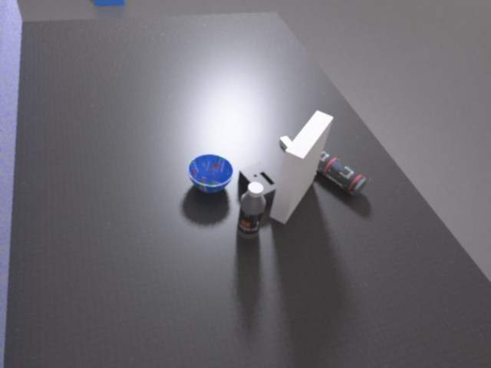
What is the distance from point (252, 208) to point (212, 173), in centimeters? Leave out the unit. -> 23
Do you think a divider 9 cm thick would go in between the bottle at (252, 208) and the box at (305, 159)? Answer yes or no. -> No
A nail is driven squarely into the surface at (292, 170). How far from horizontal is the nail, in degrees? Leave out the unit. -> 0
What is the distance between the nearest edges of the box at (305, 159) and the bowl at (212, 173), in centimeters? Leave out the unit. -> 12
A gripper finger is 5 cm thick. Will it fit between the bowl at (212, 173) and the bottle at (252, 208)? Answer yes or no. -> Yes
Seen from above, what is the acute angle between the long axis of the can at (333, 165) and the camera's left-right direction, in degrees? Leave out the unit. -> 46
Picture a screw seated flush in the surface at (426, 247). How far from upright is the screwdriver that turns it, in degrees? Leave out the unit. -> 0
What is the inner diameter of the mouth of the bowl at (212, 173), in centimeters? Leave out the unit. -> 11
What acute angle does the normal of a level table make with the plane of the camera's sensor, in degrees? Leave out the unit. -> 46
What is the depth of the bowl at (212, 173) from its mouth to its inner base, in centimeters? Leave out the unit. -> 5
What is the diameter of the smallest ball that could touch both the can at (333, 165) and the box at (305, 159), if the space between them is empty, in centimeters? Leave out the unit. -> 3
